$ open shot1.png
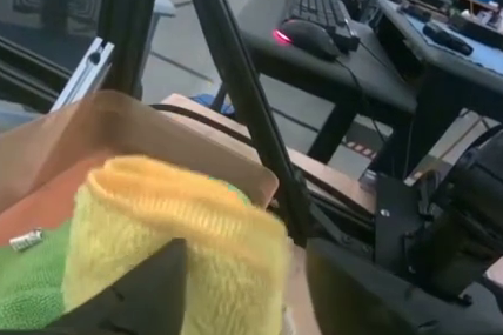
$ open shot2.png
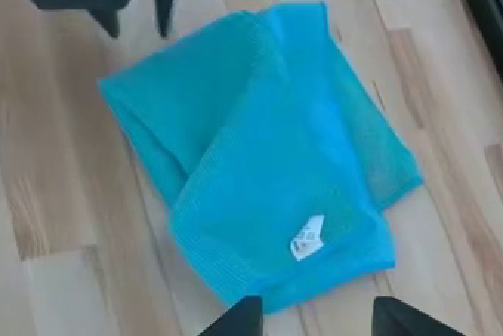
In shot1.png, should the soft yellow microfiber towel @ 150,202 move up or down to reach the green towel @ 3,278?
down
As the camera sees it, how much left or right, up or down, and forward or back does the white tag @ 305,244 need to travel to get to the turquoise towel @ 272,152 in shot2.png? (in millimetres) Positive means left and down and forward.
+22, -63, +9
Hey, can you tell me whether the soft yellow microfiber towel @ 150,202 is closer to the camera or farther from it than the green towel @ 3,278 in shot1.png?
closer
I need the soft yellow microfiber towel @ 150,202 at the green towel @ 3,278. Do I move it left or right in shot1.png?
left
